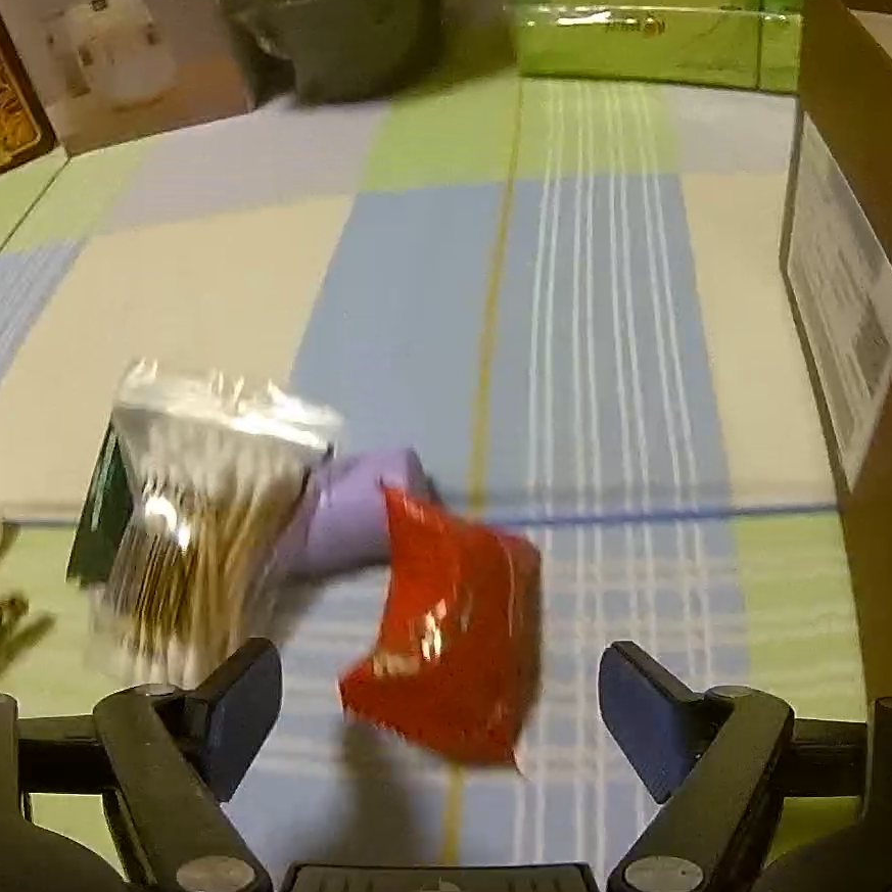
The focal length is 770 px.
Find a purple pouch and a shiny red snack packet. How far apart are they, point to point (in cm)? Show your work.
Purple pouch: pixel (340, 523), depth ≈ 19.9 cm
Shiny red snack packet: pixel (449, 675), depth ≈ 14.3 cm
Gap in the image plane ≈ 3.8 cm
Depth gap = 19.9 - 14.3 = 5.6 cm
Straight-line distance = √(gap in the image plane² + depth gap²) = √(3.8² + 5.6²) = 6.8 cm
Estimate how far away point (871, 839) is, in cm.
5.7
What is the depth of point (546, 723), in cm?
17.6
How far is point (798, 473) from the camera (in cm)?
20.4
